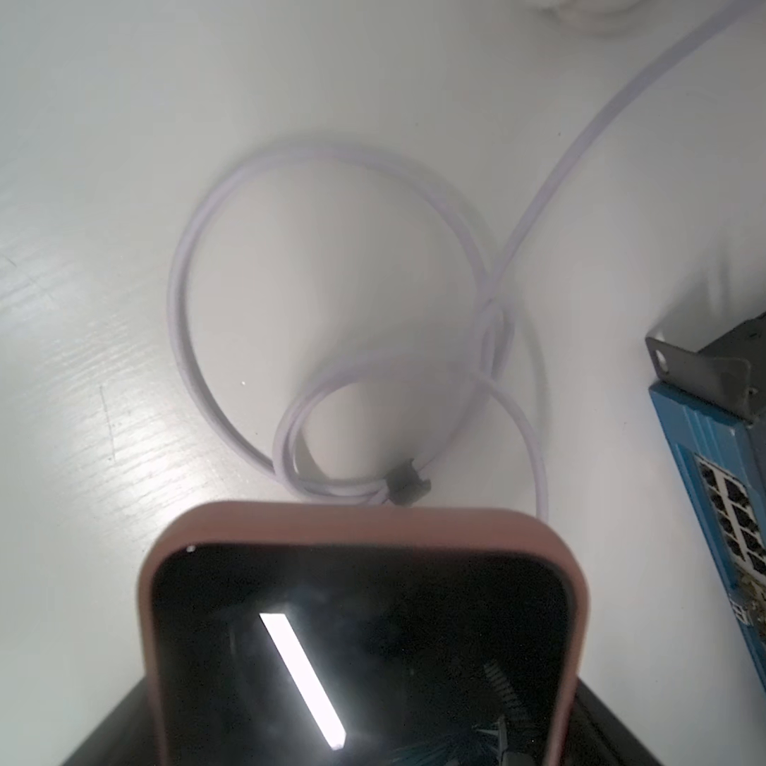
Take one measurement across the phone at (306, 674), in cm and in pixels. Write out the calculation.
Real size ≈ 7.2 cm
Edges: (147, 674), (575, 674)
Size in the image = 575 - 147 = 428 px
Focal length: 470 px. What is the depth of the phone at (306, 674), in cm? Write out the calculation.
Depth = focal length × real size / size in the image = 470 × 7.2 / 428 = 7.9 cm
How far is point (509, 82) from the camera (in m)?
0.152
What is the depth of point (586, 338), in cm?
18.6
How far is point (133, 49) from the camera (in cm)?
13.8
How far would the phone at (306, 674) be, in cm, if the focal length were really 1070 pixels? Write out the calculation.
Depth = focal length × real size / size in the image = 1070 × 7.2 / 428 = 18.0 cm
